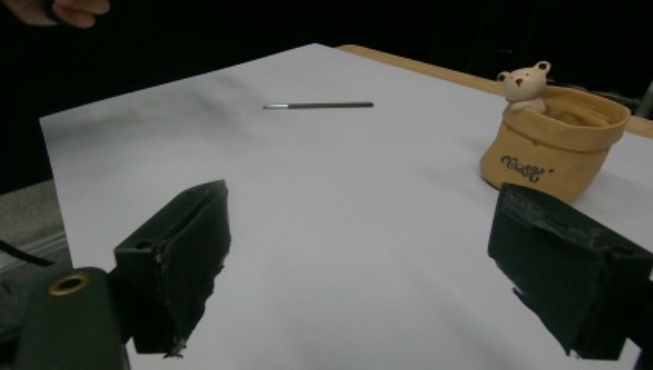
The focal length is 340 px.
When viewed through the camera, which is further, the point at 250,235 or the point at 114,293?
the point at 250,235

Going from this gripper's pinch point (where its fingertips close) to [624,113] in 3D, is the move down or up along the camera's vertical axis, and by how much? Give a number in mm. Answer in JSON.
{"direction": "up", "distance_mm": 60}

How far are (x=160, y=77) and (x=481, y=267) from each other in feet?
3.86

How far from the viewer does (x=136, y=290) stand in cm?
6.7

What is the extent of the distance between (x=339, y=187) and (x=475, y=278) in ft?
0.45

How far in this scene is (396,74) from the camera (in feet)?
1.73

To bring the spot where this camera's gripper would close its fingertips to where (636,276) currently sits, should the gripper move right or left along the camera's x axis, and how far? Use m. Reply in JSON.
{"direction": "right", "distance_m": 0.046}

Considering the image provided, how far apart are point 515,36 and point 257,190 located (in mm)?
1674

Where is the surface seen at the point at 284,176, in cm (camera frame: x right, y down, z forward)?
(-4.0, -0.9, 33.0)

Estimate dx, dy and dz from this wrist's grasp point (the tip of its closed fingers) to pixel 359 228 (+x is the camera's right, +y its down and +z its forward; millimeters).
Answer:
(19, 26, 155)

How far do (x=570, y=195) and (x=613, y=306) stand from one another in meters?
0.24

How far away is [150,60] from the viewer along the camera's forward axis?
3.503ft

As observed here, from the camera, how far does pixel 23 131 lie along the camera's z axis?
1.03 meters

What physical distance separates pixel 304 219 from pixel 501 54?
165.4 centimetres

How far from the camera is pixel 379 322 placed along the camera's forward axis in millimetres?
203

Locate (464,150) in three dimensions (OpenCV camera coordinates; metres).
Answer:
(0.145, -0.037, 0.347)

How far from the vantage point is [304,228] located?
272 millimetres

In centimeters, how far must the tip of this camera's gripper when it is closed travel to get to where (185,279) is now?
5.7

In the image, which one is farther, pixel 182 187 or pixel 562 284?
pixel 182 187

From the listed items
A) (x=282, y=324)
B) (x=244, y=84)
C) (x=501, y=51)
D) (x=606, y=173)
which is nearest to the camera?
(x=282, y=324)

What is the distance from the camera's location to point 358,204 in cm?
29.1

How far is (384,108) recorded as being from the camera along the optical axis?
1.430 ft

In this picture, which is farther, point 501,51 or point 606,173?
point 501,51

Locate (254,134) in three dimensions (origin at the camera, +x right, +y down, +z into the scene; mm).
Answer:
(-84, -61, 402)

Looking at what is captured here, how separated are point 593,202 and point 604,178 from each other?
4.4 cm

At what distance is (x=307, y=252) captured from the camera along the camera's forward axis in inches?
9.91

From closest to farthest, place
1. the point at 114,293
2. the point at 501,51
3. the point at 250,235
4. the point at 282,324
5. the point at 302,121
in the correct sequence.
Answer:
the point at 114,293 → the point at 282,324 → the point at 250,235 → the point at 302,121 → the point at 501,51
